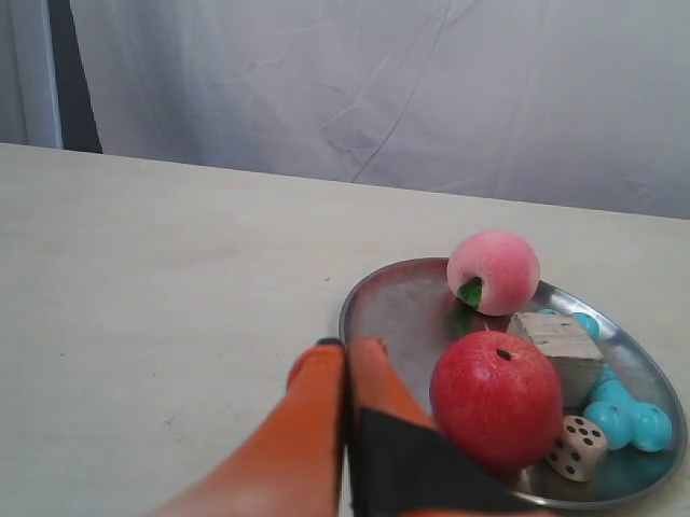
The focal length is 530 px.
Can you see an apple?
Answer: yes
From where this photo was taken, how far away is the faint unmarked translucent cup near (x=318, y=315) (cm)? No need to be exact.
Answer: faint unmarked translucent cup not found
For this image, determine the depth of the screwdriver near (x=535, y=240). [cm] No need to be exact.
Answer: no screwdriver in view
